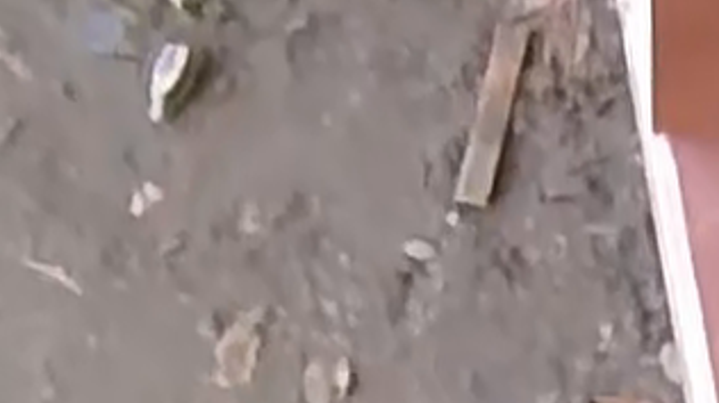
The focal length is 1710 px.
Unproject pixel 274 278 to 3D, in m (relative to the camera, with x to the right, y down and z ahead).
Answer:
(-0.074, 0.067, 1.498)

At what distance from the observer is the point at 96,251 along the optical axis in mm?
1524

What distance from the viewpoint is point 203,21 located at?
158.1 centimetres

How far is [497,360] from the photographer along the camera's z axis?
4.717 feet

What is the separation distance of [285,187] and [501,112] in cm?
20.3

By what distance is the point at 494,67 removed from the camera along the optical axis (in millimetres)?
1545

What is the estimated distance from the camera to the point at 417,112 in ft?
5.03

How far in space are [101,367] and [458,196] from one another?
1.116 feet

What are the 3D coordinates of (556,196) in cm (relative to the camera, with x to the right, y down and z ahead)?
(17.3, -0.4, 150.0)

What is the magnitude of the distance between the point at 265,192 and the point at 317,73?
0.12 m

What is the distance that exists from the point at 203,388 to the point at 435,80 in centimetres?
34.2

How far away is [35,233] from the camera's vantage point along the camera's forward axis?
1.53 metres

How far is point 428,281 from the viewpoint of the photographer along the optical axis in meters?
1.48

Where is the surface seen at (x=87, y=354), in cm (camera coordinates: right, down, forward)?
(-23.2, 13.1, 149.0)

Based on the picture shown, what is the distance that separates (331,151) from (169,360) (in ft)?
0.76

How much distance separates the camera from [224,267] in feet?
4.96

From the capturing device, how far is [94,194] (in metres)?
1.54

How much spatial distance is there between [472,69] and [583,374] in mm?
303
